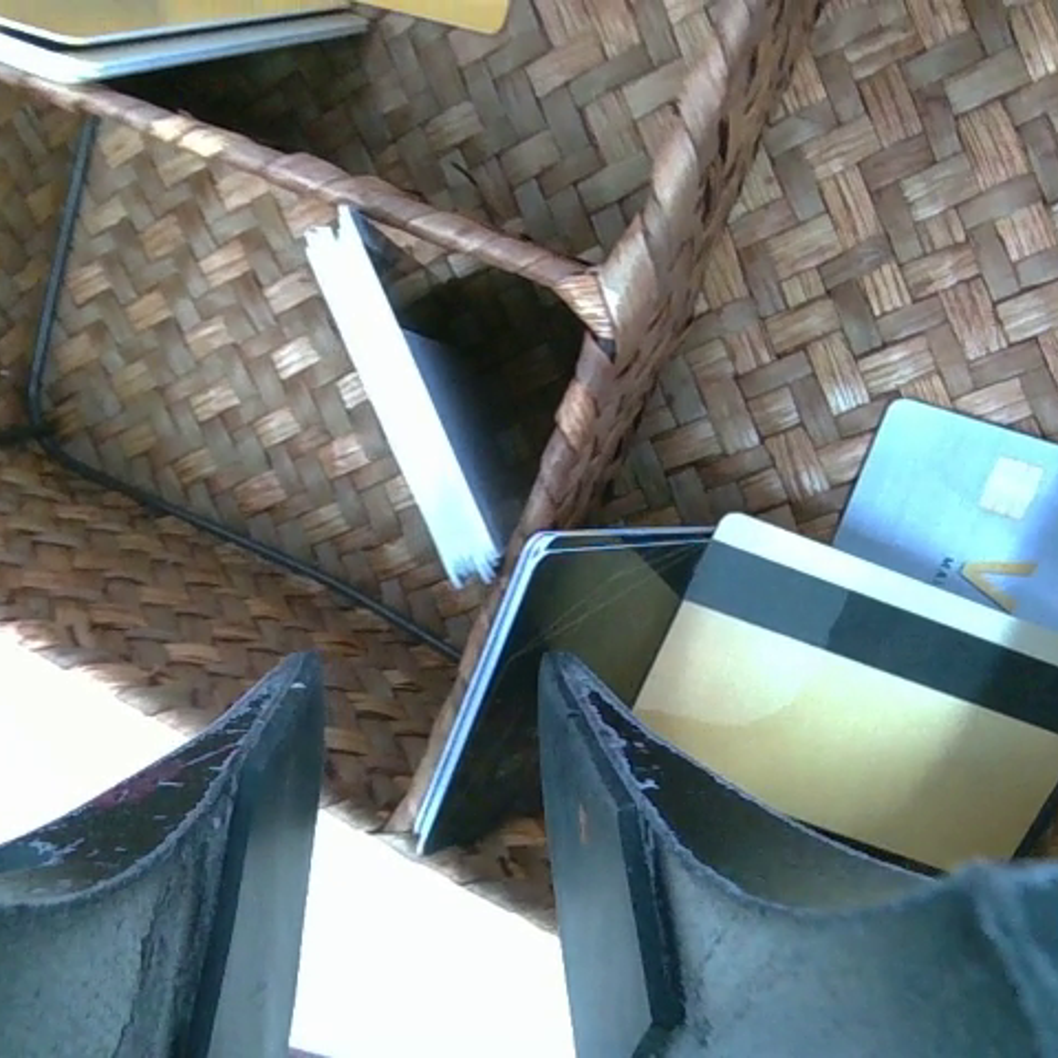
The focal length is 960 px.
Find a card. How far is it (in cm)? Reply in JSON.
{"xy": [1023, 523], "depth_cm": 18.6}
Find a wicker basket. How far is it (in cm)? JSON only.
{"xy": [1037, 225], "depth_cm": 17.6}
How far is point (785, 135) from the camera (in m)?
0.187
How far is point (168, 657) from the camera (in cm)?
18.6
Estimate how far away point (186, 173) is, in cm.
22.9
